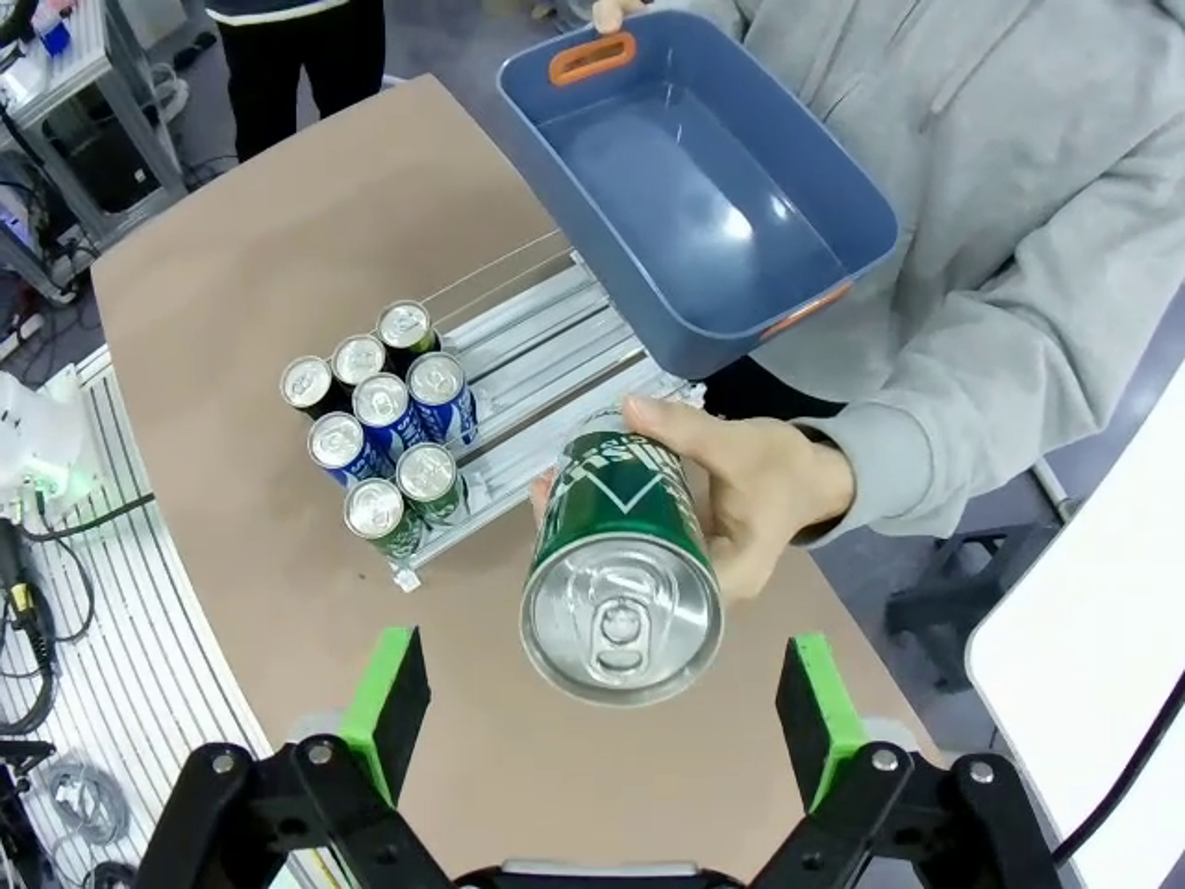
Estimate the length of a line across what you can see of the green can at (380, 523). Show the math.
Actual size ≈ 4.5 cm
Edges: (369, 539), (401, 496)
Apparent size = √((401 − 369)² + (539 − 496)²) = 54 px
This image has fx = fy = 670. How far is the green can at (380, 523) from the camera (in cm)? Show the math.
Distance from the camera = focal length × actual size ÷ apparent size = 670 × 4.5 ÷ 54 = 55.8 cm
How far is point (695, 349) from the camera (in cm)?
40.2
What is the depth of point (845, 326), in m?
0.620
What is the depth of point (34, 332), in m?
1.616
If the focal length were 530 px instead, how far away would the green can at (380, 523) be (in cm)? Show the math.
Distance from the camera = focal length × actual size ÷ apparent size = 530 × 4.5 ÷ 54 = 44.2 cm
